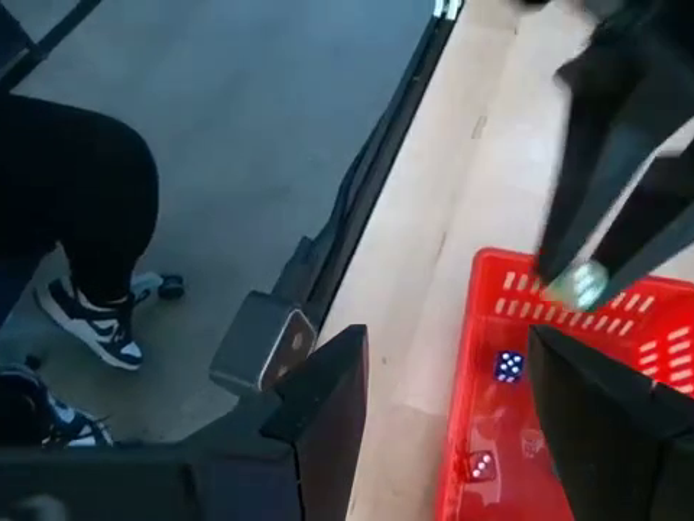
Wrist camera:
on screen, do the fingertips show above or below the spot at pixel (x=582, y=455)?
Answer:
Above
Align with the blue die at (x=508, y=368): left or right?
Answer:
Right
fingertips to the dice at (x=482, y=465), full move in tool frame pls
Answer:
Right by 0.025 meters; down by 0.120 meters; forward by 0.085 meters
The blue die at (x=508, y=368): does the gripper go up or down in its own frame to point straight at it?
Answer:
Down
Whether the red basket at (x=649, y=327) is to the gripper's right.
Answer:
Yep
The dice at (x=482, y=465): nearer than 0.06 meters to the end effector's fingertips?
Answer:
Nope
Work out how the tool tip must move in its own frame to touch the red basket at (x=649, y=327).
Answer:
Right by 0.118 meters; down by 0.066 meters; forward by 0.126 meters
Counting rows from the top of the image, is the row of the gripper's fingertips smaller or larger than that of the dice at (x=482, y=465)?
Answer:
Smaller
